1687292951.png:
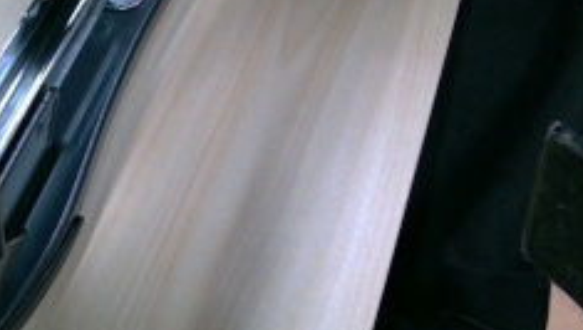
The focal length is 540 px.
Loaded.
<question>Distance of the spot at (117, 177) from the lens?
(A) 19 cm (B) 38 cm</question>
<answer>A</answer>
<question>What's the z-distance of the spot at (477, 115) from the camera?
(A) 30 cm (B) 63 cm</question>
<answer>A</answer>
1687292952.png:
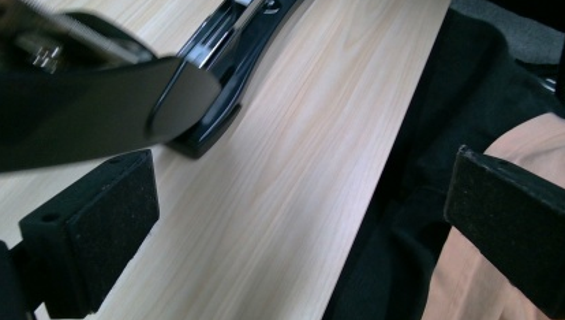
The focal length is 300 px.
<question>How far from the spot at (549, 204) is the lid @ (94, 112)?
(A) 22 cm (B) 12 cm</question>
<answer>B</answer>
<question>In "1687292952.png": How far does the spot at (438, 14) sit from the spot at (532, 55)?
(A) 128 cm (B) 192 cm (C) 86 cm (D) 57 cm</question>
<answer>A</answer>
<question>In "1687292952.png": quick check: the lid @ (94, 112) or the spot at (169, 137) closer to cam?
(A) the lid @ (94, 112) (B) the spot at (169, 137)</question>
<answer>A</answer>
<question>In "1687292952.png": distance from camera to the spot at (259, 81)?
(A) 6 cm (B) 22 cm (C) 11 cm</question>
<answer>B</answer>
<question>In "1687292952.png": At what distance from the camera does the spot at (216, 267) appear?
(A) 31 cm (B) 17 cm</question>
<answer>B</answer>
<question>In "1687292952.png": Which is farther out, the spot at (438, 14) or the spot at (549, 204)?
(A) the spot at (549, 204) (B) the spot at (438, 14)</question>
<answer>B</answer>
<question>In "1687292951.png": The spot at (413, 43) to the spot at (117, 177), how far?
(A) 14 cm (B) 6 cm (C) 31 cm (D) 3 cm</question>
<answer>A</answer>
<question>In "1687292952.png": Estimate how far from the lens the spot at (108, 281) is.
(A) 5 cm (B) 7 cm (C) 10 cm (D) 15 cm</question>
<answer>B</answer>
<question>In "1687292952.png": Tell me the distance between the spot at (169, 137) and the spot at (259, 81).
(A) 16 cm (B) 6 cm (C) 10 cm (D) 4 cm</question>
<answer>C</answer>
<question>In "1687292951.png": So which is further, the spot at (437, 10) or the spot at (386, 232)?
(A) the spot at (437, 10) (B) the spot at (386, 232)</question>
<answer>A</answer>
